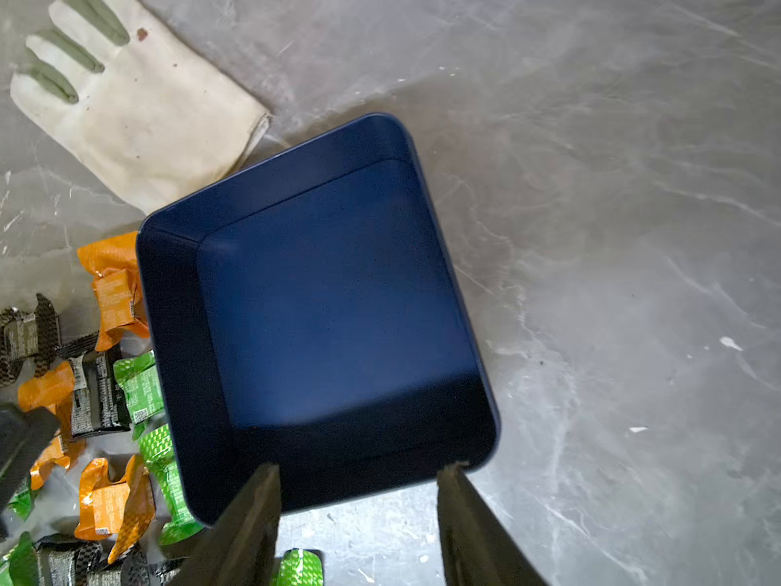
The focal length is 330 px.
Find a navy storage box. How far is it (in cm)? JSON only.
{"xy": [321, 367], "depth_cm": 24.0}
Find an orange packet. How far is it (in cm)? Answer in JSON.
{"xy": [116, 505], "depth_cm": 25.5}
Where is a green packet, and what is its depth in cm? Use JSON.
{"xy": [155, 444], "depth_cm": 26.0}
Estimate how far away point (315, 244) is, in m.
0.25
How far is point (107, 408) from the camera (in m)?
0.27
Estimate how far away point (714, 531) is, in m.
0.19
